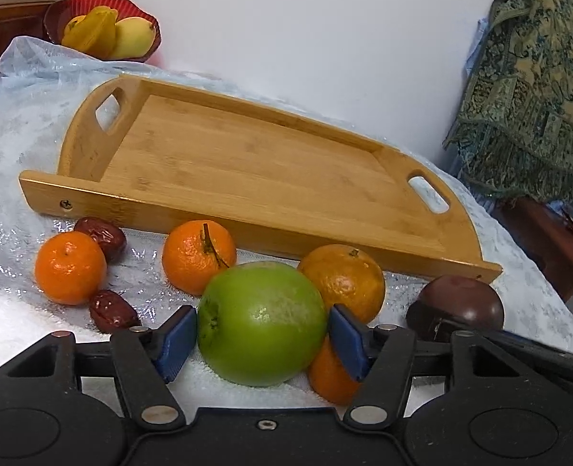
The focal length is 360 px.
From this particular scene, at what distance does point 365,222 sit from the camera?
301 mm

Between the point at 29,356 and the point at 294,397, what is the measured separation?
119 mm

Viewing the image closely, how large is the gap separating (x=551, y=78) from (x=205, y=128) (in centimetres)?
88.9

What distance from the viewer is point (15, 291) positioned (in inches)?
5.42

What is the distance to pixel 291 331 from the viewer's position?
142 mm

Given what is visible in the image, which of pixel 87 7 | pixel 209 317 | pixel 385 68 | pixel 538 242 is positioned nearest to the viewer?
pixel 209 317

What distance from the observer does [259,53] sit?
68.7 cm

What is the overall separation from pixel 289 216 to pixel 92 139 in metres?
0.156

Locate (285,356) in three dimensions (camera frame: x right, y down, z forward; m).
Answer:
(0.000, 0.051, 0.141)

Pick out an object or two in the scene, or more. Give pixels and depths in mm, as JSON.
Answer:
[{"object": "green apple", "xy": [263, 331], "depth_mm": 138}, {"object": "bamboo tray", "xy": [249, 163], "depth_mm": 314}, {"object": "patterned cloth", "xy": [540, 81], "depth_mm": 656}]

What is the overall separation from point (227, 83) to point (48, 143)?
517mm

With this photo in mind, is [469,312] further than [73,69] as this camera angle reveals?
No

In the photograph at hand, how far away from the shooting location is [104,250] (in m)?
0.169

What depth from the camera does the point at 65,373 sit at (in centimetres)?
6.8

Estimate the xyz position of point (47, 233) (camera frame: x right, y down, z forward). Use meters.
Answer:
(-0.139, 0.001, 0.174)

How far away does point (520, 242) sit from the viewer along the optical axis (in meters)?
0.701

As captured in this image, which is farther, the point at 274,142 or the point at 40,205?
the point at 274,142

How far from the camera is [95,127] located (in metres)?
0.229
